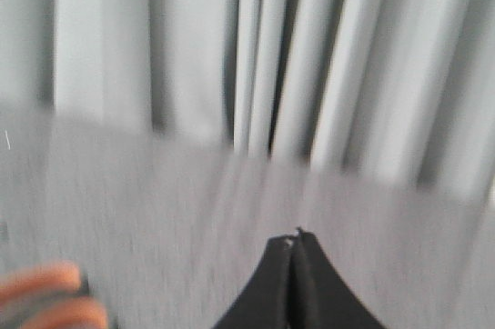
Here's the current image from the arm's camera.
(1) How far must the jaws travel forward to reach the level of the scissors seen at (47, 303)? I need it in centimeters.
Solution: For the fingertips to be even with the scissors seen at (47, 303), the arm must advance 11 centimeters.
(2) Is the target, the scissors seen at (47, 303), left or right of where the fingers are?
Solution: To bring the tool in line with the scissors seen at (47, 303), nudge it left.
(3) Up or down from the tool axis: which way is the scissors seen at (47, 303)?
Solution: For pointing at the scissors seen at (47, 303), the required vertical shift in the tool frame is down.
